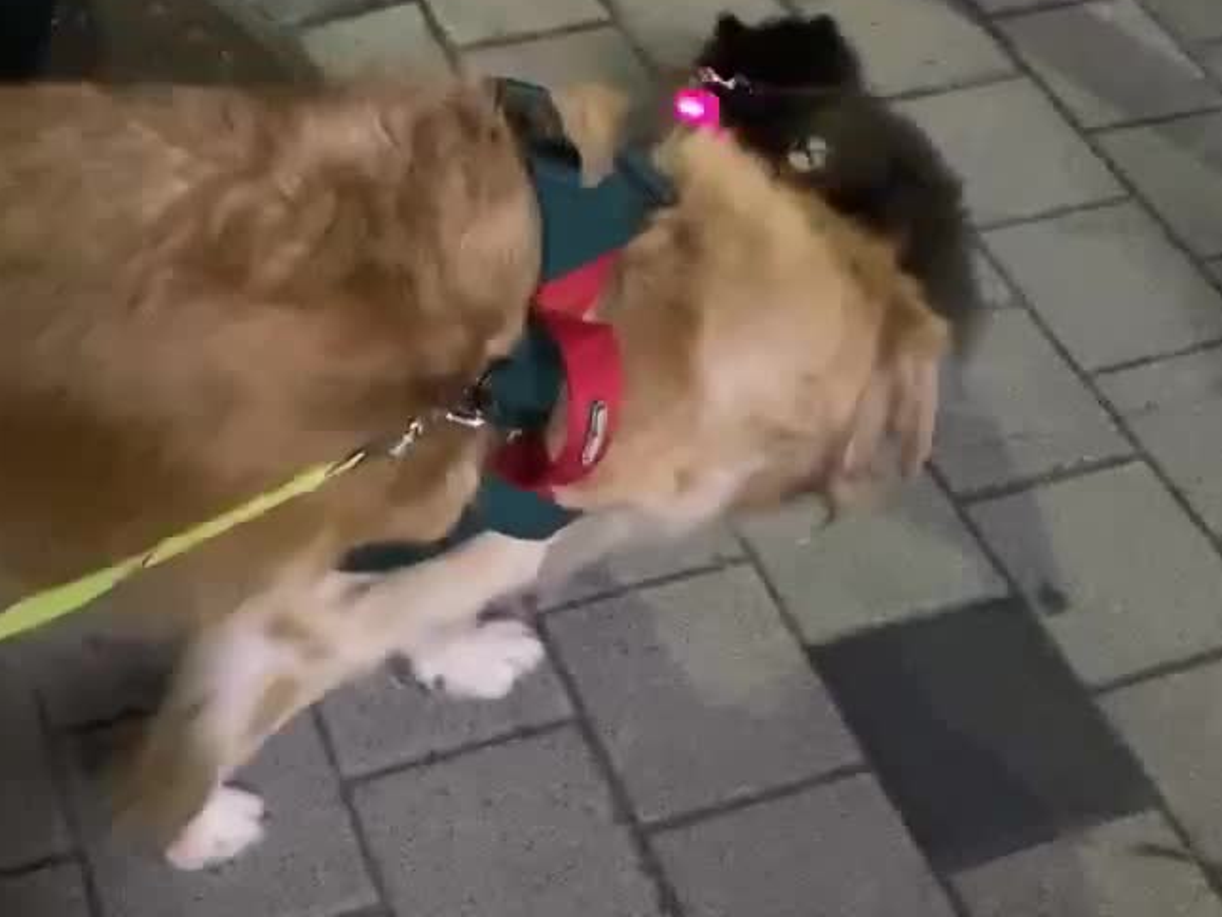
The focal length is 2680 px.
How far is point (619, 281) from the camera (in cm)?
161.3
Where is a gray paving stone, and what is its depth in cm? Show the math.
Pixel: (981, 733)
Endpoints: (841, 640), (1131, 815)
Span in pixels = √((1131 - 841)² + (815 - 640)²) = 339 px
Physical span ≈ 24.8 cm
Distance from the camera = focal length · physical span / span in pixels = 2680 · 24.8 / 339 = 196.1 cm
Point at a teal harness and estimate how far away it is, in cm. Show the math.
Pixel: (547, 338)
Endpoints: (503, 534), (625, 149)
Span in pixels = √((625 - 503)² + (534 - 149)²) = 404 px
Physical span ≈ 23.9 cm
Distance from the camera = focal length · physical span / span in pixels = 2680 · 23.9 / 404 = 158.5 cm
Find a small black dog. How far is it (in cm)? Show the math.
Pixel: (847, 147)
Endpoints: (723, 18), (981, 312)
Span in pixels = √((981 - 723)² + (312 - 18)²) = 391 px
Physical span ≈ 26.1 cm
Distance from the camera = focal length · physical span / span in pixels = 2680 · 26.1 / 391 = 178.9 cm
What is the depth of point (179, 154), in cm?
154.0
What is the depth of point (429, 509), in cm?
161.7
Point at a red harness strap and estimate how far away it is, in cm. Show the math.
Pixel: (577, 382)
Endpoints: (553, 490), (598, 259)
Span in pixels = √((598 - 553)² + (490 - 259)²) = 235 px
Physical span ≈ 13.7 cm
Distance from the camera = focal length · physical span / span in pixels = 2680 · 13.7 / 235 = 156.2 cm
